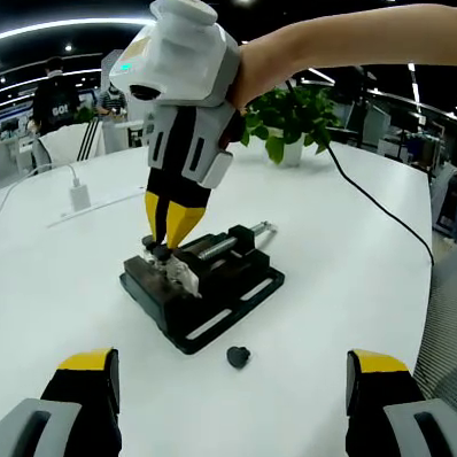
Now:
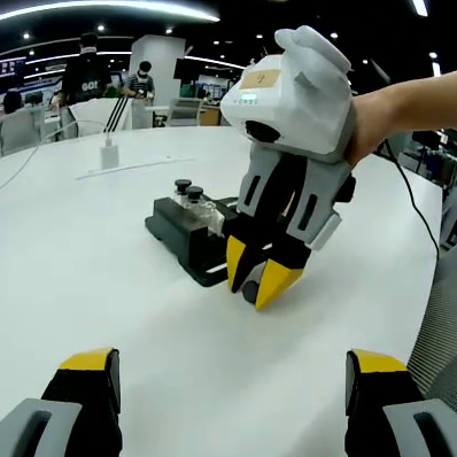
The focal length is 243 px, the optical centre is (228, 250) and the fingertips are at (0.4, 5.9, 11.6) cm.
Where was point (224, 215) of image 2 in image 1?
[197, 275]
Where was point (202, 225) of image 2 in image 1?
[176, 293]
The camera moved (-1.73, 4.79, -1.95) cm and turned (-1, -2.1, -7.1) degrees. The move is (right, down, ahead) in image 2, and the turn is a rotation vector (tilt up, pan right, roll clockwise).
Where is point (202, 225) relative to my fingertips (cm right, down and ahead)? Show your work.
Match in image 1: (176, 293)
Lens distortion: small
Without the rotation = (176, 293) rotated by (1, 2.1, 7.1) degrees = (181, 282)
Disparity in y = 282 - 225 = 57 px
Pixels from centre = 282 - 250 = 32 px
Depth = (focal length * move down - pixels from centre * move ahead) / disparity = (243 * 4.79 - 32 * (-1.95)) / 57 = (1163.97 - (-62.4)) / 57 = 1226.37 / 57 = 21.5 cm
Right of the camera = (x - centre x) * depth / focal length = (202 - 228) * 21.5 / 243 = -2.3 cm
Down from the camera = (y - centre y) * depth / focal length = (225 - 250) * 21.5 / 243 = -2.2 cm
From the fingertips = (right, down, depth) - fingertips = (-2.3, -2.2, 21.5) - (0.4, 5.9, 11.6) = (-2.7, -8.1, 9.9) cm
If I closed now, would that point be between the fingertips? no
